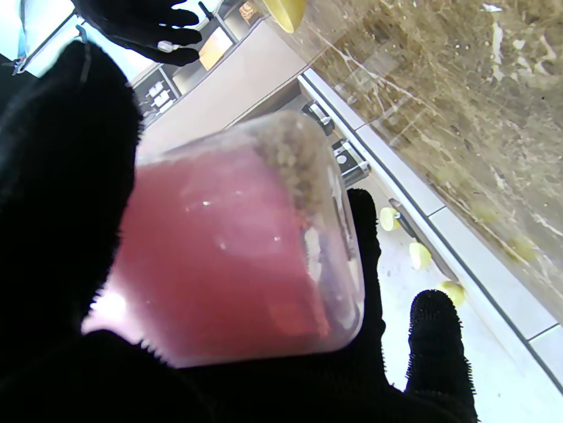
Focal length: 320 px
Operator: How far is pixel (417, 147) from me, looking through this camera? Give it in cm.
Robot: 43 centimeters
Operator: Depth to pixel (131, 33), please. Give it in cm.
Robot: 33 centimeters
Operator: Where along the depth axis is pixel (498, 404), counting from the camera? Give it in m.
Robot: 0.49 meters
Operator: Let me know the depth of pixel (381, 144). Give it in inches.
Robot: 26 inches
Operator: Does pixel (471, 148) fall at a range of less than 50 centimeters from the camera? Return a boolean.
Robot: True
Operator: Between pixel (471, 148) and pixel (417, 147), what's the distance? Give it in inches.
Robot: 5 inches
